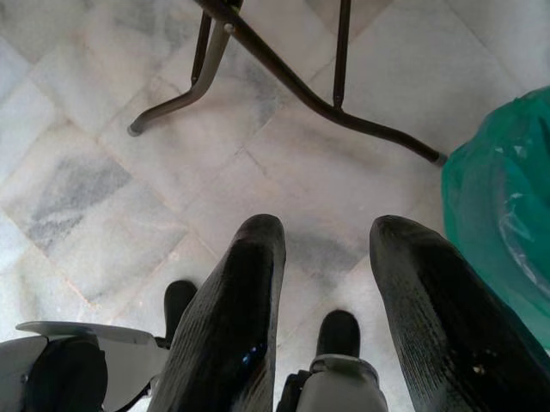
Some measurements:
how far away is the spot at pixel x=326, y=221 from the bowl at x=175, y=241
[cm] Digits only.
no bowl visible
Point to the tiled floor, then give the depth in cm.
x=103, y=154, 76.4 cm
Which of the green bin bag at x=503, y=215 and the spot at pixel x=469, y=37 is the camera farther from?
spot at pixel x=469, y=37
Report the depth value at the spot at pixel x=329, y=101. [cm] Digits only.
71.1
